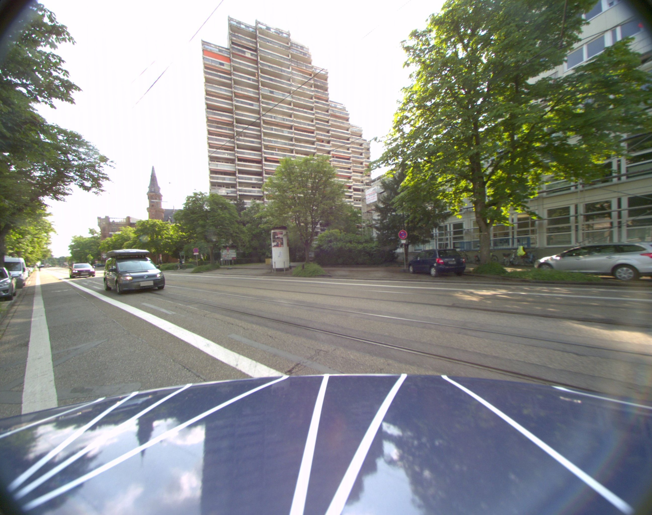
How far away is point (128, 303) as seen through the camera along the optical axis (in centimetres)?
917

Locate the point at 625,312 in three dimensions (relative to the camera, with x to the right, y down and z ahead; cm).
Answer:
(684, 120, 524)

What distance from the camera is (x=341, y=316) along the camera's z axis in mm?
6413

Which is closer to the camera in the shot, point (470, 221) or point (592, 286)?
point (592, 286)

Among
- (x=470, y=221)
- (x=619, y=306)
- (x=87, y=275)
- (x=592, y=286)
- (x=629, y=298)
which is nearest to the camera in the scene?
(x=619, y=306)

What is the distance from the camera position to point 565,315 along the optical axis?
17.1 feet

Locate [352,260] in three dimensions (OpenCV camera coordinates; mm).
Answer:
(2353, 42, 21428)

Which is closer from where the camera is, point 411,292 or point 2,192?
point 411,292

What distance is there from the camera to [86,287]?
679 inches

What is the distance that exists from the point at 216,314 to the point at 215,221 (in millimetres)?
26195

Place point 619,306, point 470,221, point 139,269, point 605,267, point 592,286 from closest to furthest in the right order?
point 619,306, point 592,286, point 605,267, point 139,269, point 470,221

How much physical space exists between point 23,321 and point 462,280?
17.6 metres

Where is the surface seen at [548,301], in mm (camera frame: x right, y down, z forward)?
(6531, 1218, 6745)

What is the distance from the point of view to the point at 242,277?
759 inches

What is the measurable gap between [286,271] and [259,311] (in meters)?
14.9

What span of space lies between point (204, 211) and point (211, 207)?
5.58 m

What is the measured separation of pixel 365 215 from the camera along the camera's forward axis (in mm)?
32790

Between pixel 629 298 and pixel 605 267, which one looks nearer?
pixel 629 298

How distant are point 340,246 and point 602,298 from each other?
2003cm

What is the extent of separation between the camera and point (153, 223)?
46.2 metres

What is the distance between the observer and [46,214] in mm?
17459

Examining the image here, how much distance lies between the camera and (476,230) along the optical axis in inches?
843

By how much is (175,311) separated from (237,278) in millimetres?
11806
